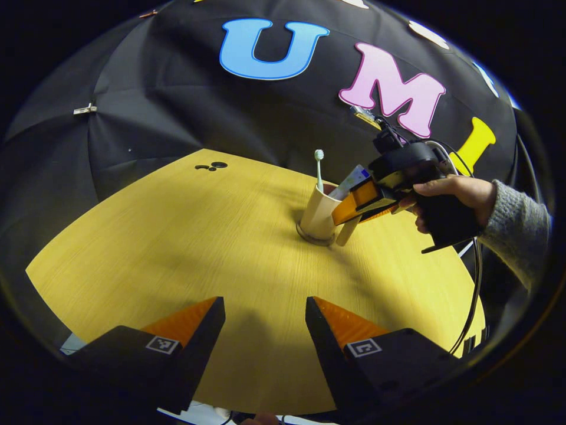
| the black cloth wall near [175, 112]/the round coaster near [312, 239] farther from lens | the black cloth wall |
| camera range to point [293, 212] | 18.2 inches |
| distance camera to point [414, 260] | 16.3 inches |
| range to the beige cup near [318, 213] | 13.9 inches |
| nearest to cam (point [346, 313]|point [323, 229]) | point [346, 313] |
